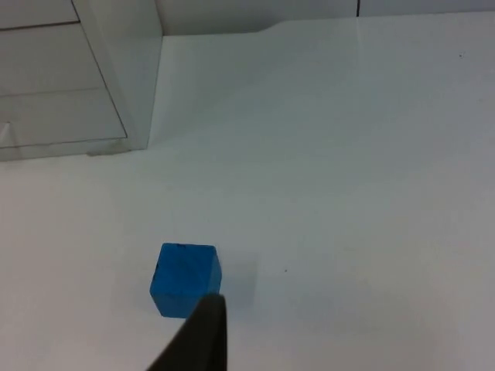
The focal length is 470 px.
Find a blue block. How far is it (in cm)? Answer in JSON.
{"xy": [188, 272], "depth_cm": 40.6}
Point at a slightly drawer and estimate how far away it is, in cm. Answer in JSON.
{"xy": [67, 116], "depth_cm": 52.8}
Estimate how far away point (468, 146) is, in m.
0.54
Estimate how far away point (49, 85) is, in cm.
49.3
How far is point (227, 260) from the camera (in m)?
0.47
